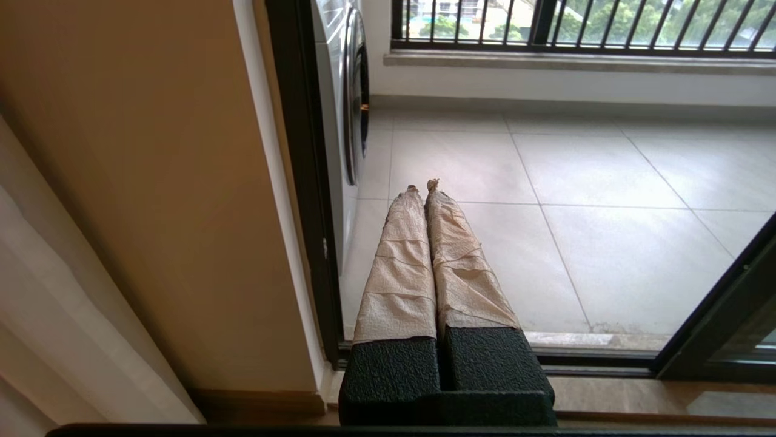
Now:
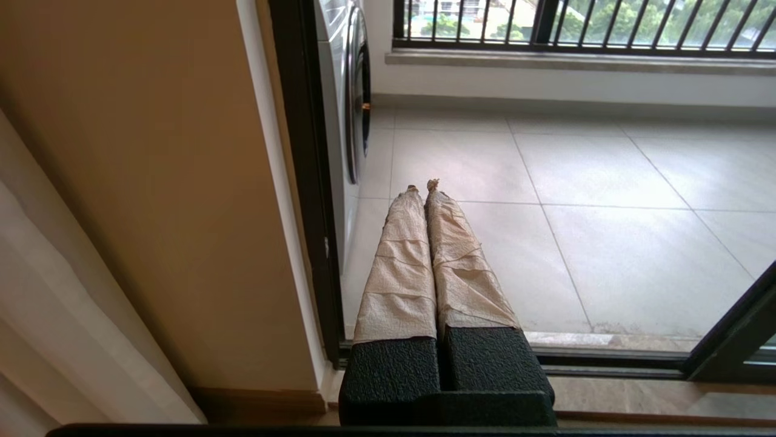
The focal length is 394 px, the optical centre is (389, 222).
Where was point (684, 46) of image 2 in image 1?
[681, 46]
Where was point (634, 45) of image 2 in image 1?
[632, 45]
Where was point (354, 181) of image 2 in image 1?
[353, 182]
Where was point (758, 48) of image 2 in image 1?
[755, 48]
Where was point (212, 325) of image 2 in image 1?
[211, 326]
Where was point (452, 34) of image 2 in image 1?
[450, 35]
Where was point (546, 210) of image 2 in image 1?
[545, 210]
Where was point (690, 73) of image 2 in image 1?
[688, 73]
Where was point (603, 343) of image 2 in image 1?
[602, 343]
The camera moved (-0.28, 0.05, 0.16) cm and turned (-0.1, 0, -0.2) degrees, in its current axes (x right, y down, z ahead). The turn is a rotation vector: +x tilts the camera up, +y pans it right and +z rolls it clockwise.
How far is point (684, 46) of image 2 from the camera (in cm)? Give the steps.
Same point in image 1: (681, 46)
Lens distortion: small
Without the rotation = (681, 46) rotated by (0.1, 0, 0.2) degrees = (682, 46)
Parallax in x = 682 - 684 = -2 px, too small to triangulate
Estimated depth: about 196.3 cm
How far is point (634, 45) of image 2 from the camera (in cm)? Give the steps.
Same point in image 1: (632, 45)
Lens distortion: small
Without the rotation = (632, 45) rotated by (0.1, 0, 0.2) degrees = (633, 45)
Parallax in x = 633 - 634 = -1 px, too small to triangulate
Estimated depth: about 196.9 cm
